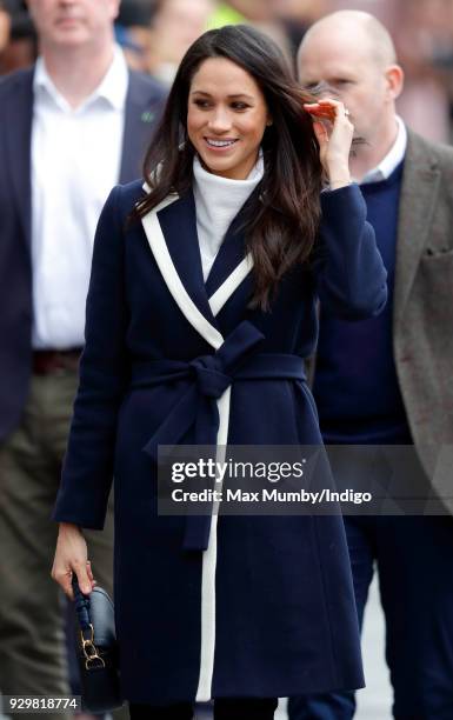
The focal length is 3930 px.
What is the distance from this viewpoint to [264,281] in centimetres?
827

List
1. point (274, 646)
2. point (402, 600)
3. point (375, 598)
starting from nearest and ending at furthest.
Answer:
point (274, 646), point (402, 600), point (375, 598)

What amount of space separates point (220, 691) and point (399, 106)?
51.4 feet

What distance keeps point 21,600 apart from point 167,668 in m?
3.32

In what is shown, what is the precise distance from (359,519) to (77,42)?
7.09 ft

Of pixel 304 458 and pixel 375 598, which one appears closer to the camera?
pixel 304 458

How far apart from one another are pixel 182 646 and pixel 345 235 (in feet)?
3.04

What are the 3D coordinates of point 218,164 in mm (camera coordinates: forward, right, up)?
(8414, -18, 419)

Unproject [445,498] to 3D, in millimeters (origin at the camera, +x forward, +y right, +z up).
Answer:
(9898, 551, -348)

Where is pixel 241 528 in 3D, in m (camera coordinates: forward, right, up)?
(8.30, 0.03, -0.36)

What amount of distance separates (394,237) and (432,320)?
0.26m

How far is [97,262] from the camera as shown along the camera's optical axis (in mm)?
8633

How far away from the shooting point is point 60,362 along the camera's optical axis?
451 inches

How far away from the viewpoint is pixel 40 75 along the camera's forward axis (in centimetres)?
1182

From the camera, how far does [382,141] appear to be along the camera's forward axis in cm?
1043

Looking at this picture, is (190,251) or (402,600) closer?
(190,251)

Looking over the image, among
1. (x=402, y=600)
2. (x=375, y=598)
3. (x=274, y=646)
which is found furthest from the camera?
(x=375, y=598)

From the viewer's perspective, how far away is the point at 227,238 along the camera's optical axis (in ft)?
27.7

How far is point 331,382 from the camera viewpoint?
10.3m

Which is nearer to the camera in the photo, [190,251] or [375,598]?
[190,251]

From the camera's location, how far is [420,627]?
33.7 ft

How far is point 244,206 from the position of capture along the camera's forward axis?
846 cm

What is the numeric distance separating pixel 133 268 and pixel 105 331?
18 cm
